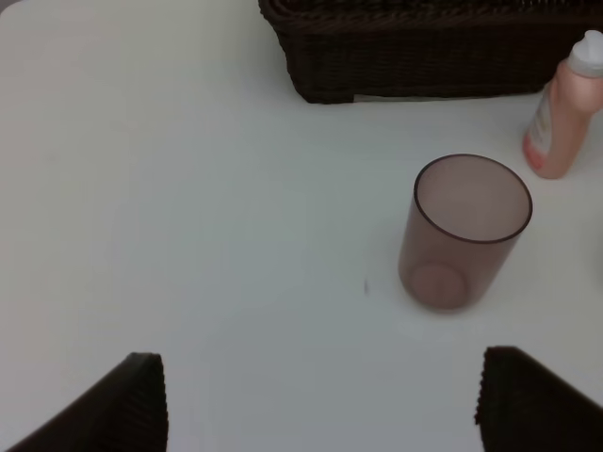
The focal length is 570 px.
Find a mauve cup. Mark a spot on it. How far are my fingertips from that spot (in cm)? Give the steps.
Where the fingertips would meet: pixel (322, 369), depth ≈ 12.4 cm
Mauve cup: pixel (469, 214), depth ≈ 37.7 cm
Forward = object depth - fingertip depth = 37.7 - 12.4 = 25.3 cm
Right of the fingertips ≈ 10.4 cm
Down from the fingertips ≈ -4.1 cm
Straight-line distance = √(forward² + right² + down²) = √(25.3² + 10.4² + (-4.1)²) = 27.7 cm
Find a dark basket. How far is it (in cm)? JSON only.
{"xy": [349, 49], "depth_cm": 46.9}
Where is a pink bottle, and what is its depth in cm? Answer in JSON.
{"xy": [572, 98], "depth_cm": 41.9}
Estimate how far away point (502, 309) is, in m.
0.406
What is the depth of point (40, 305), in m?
0.403
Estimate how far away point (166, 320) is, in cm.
39.8
